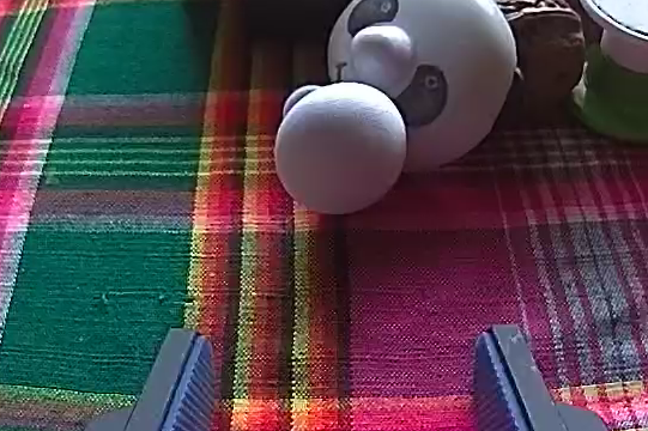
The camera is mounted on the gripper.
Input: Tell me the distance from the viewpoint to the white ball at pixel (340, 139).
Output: The depth is 135 mm.
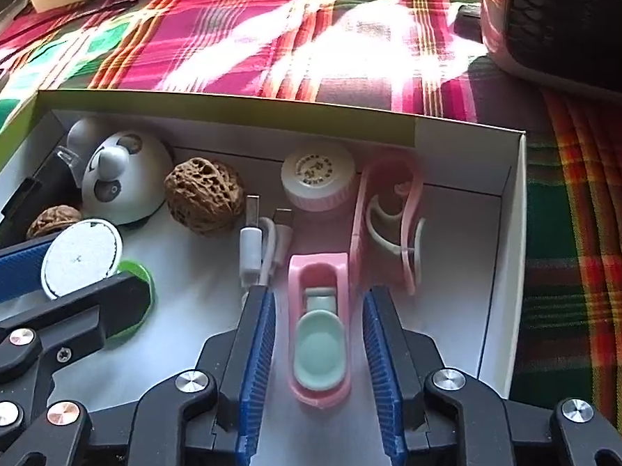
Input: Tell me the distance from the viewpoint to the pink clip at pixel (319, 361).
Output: The depth is 108 mm.
